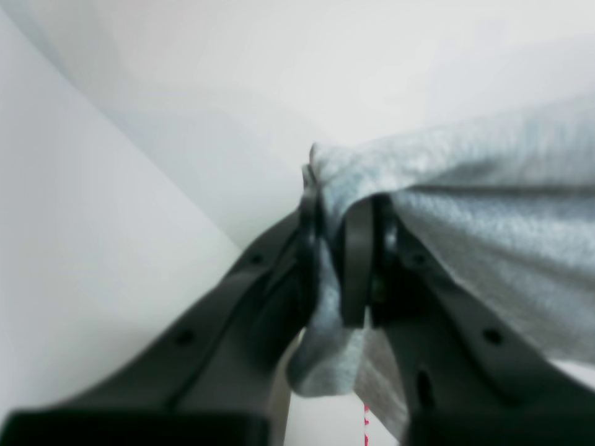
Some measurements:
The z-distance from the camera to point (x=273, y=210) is 0.659 m.
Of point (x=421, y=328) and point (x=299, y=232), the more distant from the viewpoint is point (x=299, y=232).
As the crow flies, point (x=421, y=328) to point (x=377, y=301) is 0.024 m.
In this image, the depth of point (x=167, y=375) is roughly 0.057 m.
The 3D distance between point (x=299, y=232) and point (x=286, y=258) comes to 0.010 m.
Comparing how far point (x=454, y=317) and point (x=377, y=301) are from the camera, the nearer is point (x=454, y=317).
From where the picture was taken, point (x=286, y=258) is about 0.091 m away.
